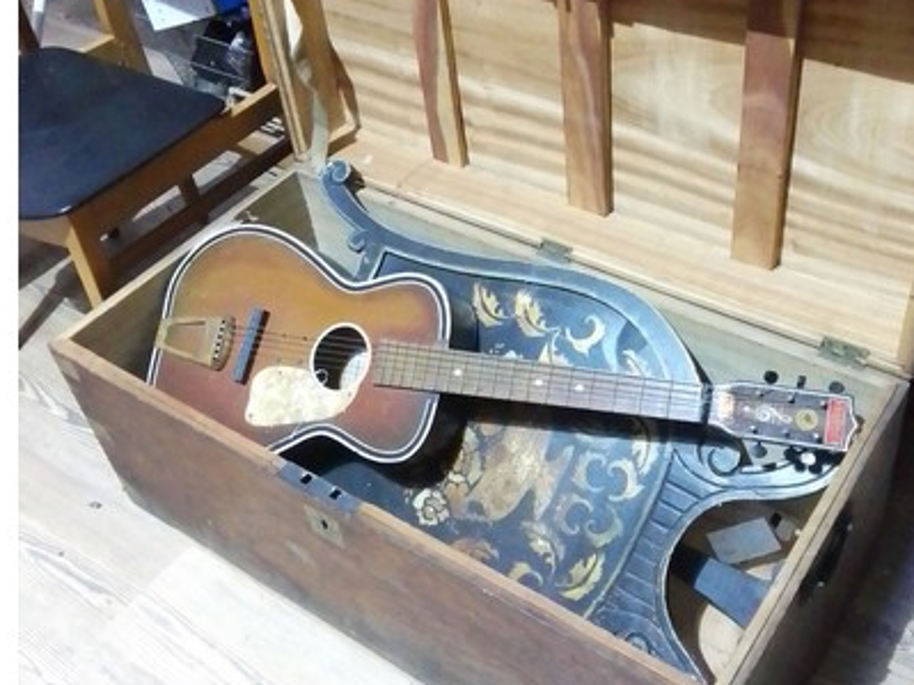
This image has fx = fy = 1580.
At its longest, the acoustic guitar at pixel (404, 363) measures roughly 0.98 metres.
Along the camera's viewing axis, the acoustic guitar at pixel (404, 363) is 2.15 metres out.
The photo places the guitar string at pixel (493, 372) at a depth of 2.12 metres.
